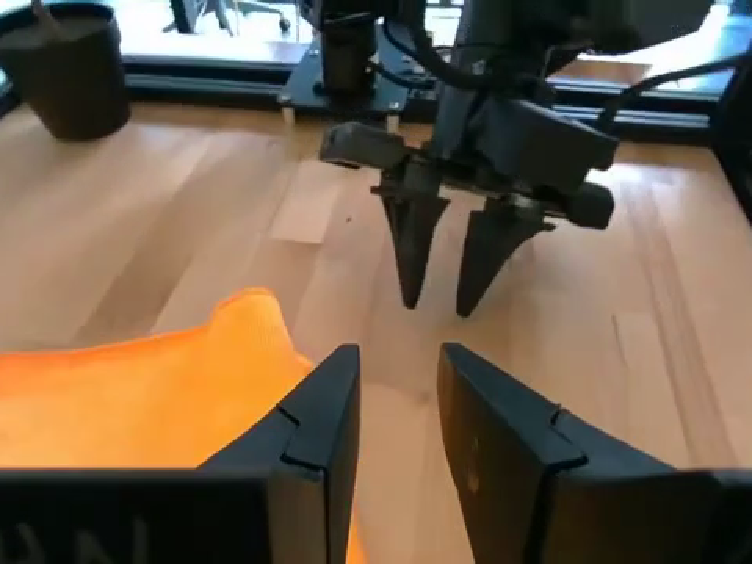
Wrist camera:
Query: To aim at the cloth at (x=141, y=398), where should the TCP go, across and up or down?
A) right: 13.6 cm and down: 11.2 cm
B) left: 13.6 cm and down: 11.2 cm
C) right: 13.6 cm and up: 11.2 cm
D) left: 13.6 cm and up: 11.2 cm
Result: B)
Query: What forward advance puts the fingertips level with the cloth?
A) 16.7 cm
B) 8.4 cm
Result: A)
